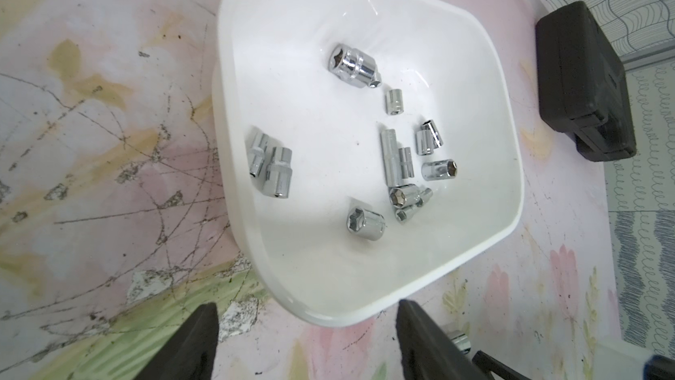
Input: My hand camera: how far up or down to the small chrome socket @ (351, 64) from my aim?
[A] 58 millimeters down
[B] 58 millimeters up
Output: B
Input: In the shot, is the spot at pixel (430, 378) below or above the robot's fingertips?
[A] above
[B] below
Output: B
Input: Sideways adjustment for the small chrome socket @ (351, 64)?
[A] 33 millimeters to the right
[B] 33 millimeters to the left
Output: A
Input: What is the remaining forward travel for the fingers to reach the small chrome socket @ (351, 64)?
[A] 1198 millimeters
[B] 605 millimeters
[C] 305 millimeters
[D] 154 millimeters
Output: D
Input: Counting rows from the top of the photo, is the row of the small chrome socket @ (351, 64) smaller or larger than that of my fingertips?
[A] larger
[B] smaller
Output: B
